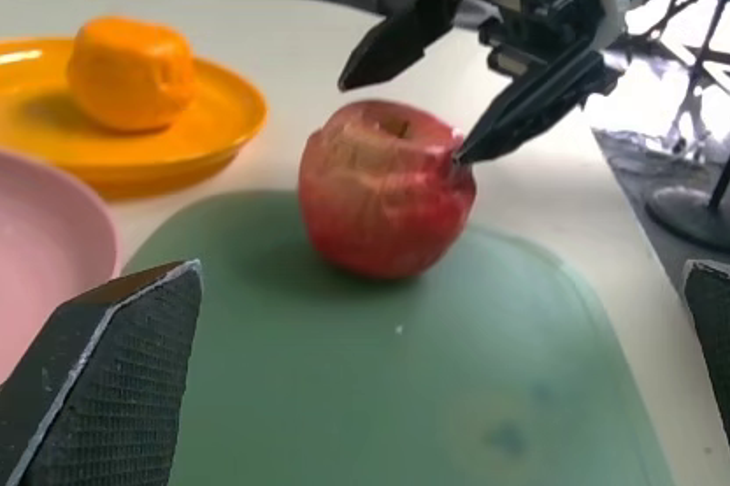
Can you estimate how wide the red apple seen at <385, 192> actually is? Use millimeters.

~71 mm

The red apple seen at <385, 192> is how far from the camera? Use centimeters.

~27.0 cm

